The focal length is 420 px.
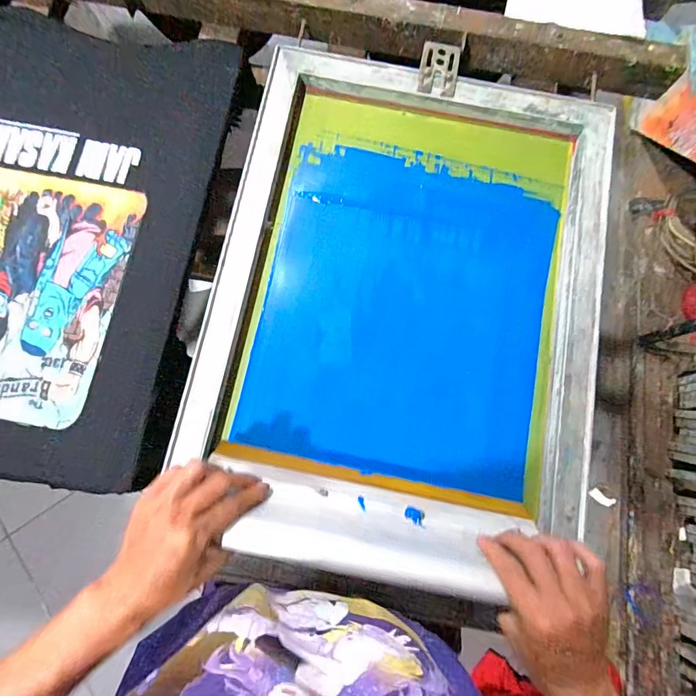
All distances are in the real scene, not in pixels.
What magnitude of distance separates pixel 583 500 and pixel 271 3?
0.762 m

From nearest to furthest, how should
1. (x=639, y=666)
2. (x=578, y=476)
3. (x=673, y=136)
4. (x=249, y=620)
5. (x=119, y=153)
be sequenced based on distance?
(x=249, y=620)
(x=578, y=476)
(x=119, y=153)
(x=639, y=666)
(x=673, y=136)

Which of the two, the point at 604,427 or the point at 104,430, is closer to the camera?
the point at 104,430

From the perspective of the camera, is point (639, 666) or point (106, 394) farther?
point (639, 666)

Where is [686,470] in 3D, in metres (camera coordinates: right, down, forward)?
(0.996, 0.360, 1.228)

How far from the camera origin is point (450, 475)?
50.5cm

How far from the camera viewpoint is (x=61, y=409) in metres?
0.500

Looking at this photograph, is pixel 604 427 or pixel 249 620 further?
pixel 604 427

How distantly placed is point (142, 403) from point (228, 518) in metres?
0.245

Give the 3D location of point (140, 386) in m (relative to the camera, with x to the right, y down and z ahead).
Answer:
(-0.264, 0.049, 0.530)

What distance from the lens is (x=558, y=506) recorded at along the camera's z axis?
0.469 metres

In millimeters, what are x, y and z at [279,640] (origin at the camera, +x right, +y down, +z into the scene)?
(-50, 215, 308)

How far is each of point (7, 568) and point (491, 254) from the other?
1744mm

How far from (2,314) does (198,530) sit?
406 mm

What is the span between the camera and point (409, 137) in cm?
60.1

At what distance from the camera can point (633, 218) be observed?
5.106ft

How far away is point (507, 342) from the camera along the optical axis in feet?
1.735

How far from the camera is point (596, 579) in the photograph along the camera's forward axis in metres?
0.347

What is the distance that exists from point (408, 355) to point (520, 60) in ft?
1.482

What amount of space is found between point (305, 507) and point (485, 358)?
287 mm

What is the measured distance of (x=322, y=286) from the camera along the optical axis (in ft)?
1.767

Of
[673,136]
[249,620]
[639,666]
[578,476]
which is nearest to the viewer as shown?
[249,620]

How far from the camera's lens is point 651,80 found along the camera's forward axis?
596mm
